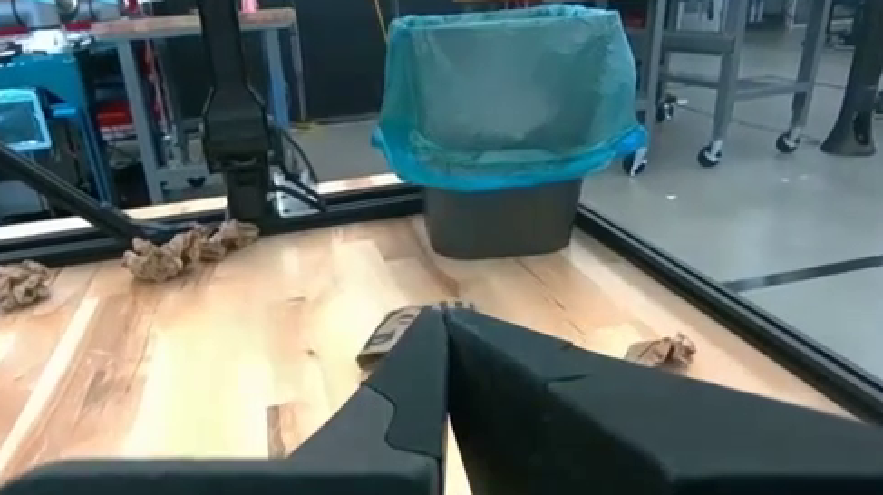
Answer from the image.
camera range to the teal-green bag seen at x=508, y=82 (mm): 526
